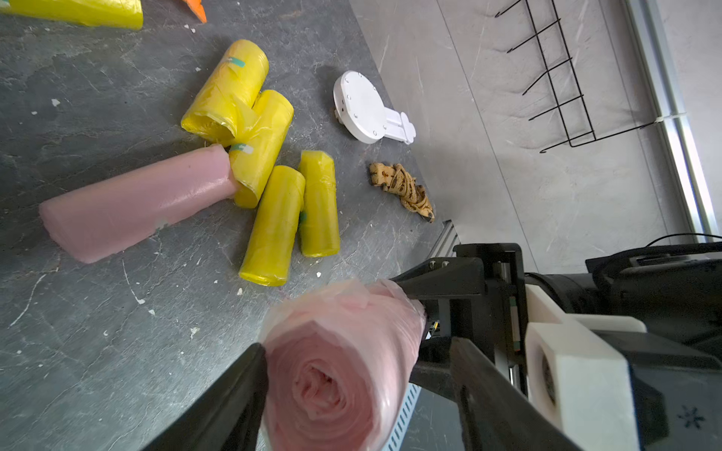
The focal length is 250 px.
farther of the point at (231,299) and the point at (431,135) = The point at (431,135)
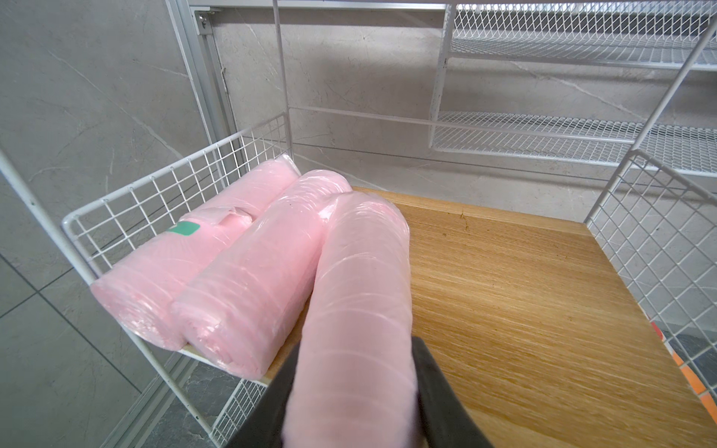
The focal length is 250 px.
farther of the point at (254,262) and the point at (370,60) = The point at (370,60)
